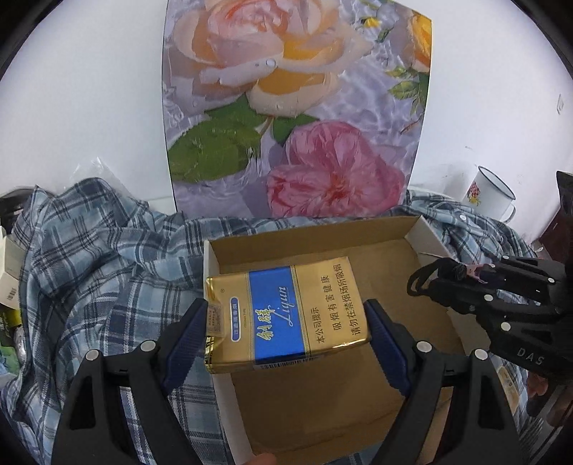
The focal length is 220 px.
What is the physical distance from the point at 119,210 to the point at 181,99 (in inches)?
5.74

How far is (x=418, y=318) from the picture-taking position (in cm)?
18.4

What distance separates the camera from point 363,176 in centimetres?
24.3

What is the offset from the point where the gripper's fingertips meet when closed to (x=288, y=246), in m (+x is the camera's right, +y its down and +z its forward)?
(0.002, -0.029, 0.078)

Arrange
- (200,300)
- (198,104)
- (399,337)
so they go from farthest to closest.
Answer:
(198,104)
(200,300)
(399,337)

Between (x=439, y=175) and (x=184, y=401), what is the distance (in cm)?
53.6

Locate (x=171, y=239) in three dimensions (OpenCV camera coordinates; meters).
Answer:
(-0.119, -0.002, 0.205)

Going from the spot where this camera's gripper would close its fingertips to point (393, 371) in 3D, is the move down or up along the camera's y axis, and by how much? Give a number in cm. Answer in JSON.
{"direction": "down", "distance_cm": 1.7}

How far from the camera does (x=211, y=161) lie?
0.21 metres

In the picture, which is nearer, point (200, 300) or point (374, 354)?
point (200, 300)

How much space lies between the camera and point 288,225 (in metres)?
0.24

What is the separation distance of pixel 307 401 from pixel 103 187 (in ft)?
1.00

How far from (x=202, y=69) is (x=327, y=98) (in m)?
0.13

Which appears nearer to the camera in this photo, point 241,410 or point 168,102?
point 241,410

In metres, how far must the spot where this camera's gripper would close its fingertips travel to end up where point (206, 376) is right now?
0.10

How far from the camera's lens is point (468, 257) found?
230 mm

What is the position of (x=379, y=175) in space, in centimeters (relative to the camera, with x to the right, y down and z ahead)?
(11.3, -8.1, 24.4)

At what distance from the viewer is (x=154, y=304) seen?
0.17m

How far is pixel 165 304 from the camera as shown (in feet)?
0.57

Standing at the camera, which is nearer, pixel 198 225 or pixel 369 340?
pixel 369 340

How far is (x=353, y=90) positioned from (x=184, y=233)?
0.751 feet

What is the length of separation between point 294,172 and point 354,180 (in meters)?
0.07

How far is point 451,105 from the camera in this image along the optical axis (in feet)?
0.80

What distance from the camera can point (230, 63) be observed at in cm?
15.1

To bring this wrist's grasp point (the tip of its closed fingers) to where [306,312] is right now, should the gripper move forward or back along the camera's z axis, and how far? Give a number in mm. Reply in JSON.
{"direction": "back", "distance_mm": 22}

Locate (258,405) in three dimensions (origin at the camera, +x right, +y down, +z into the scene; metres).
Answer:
(-0.021, 0.122, 0.129)

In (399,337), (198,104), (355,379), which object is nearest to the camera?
(399,337)
